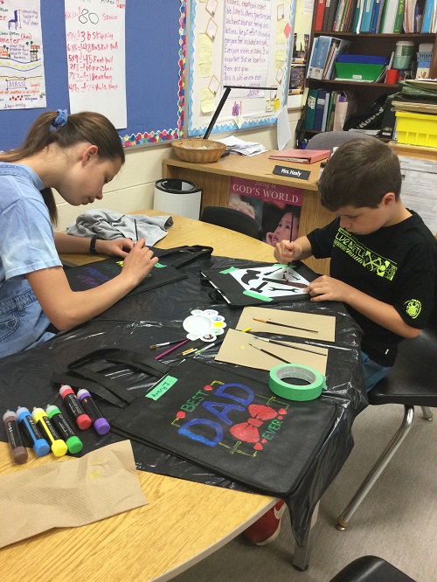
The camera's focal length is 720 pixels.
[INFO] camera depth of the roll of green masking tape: 1.43 m
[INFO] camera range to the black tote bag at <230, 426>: 1.37 m
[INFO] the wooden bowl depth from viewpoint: 3.12 m
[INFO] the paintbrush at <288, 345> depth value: 1.63 m
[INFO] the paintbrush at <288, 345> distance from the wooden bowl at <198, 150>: 1.68 m
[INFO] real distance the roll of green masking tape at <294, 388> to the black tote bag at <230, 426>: 0.15 m
